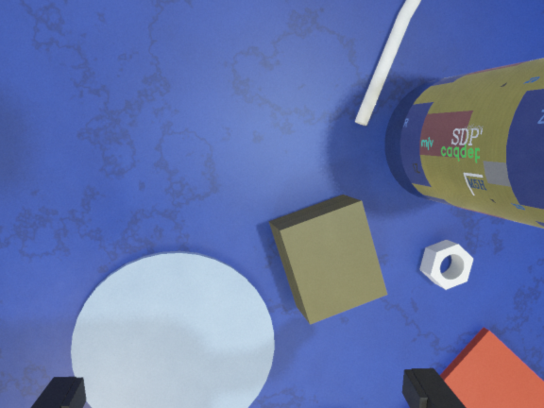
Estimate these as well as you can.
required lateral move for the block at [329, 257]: right
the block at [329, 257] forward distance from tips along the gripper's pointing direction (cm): 5.0
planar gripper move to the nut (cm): 10.3 right / 1.1 up
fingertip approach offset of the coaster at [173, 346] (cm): 5.4
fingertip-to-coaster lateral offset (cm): 3.1 left
